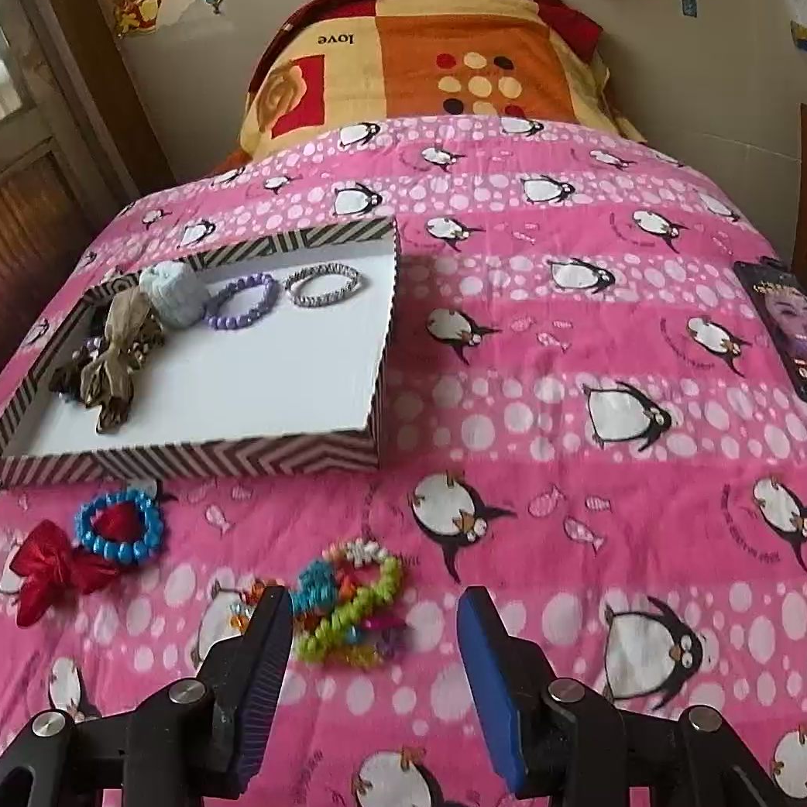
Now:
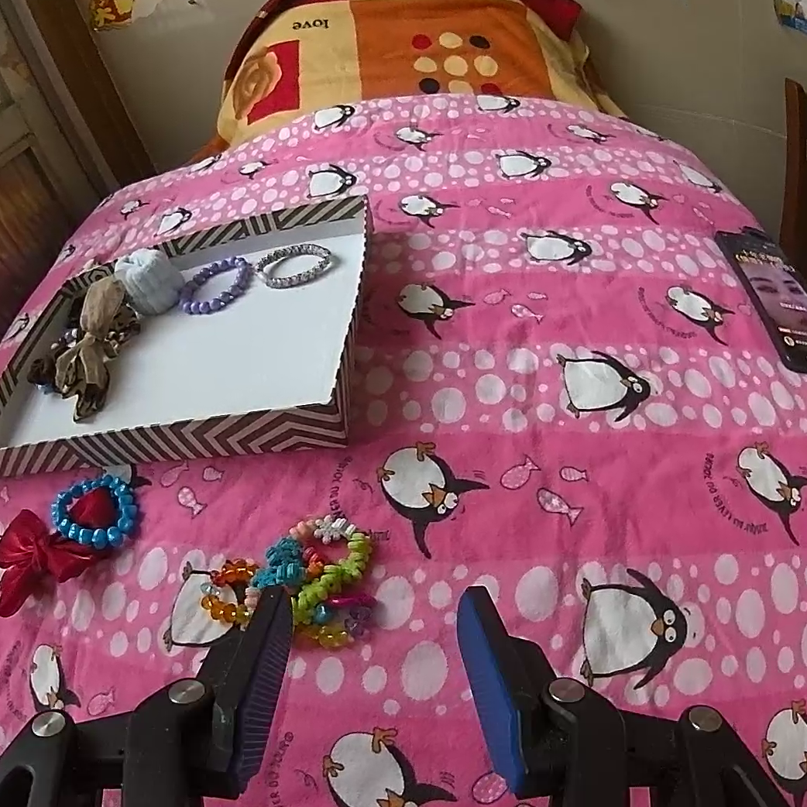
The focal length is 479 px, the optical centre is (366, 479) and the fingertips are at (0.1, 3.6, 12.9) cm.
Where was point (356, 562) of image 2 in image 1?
[388, 586]
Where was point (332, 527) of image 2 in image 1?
[364, 551]
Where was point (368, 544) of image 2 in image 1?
[399, 569]
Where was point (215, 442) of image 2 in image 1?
[246, 462]
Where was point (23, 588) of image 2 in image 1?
[44, 600]
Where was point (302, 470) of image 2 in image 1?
[333, 492]
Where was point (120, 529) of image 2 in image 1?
[146, 544]
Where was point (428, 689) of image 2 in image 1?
[457, 710]
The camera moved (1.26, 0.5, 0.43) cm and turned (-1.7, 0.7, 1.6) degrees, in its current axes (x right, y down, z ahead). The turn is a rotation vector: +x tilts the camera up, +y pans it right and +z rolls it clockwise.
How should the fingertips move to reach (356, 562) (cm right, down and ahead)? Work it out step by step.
Match in image 1: (388, 586)
Lens distortion: small
Without the rotation = (388, 586) rotated by (1.7, -0.7, -1.6) degrees = (385, 571)
Parallax in x = 385 - 356 = 29 px
Pixels from centre = 385 - 366 = 19 px
Depth = (focal length × move right - pixels from centre × move ahead) / parallax = (479 × 1.26 - 19 × 0.43) / 29 = (603.54 - 8.17) / 29 = 595.37 / 29 = 20.5 cm
Right of the camera = (x - centre x) × depth / focal length = (356 - 366) × 20.5 / 479 = -0.4 cm
Down from the camera = (y - centre y) × depth / focal length = (562 - 479) × 20.5 / 479 = 3.6 cm
From the fingertips = (right, down, depth) - fingertips = (-0.4, 3.6, 20.5) - (0.1, 3.6, 12.9) = (-0.5, 0.0, 7.6) cm
Between the fingers? no
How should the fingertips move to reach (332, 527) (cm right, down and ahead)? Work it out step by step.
Match in image 1: (364, 551)
Lens distortion: small
Without the rotation = (364, 551) rotated by (1.7, -0.7, -1.6) degrees = (360, 537)
Parallax in x = 360 - 332 = 28 px
Pixels from centre = 360 - 366 = -6 px
Depth = (focal length × move right - pixels from centre × move ahead) / parallax = (479 × 1.26 - (-6) × 0.43) / 28 = (603.54 - (-2.58)) / 28 = 606.12 / 28 = 21.6 cm
Right of the camera = (x - centre x) × depth / focal length = (332 - 366) × 21.6 / 479 = -1.5 cm
Down from the camera = (y - centre y) × depth / focal length = (527 - 479) × 21.6 / 479 = 2.2 cm
From the fingertips = (right, down, depth) - fingertips = (-1.5, 2.2, 21.6) - (0.1, 3.6, 12.9) = (-1.6, -1.4, 8.7) cm
Between the fingers? no
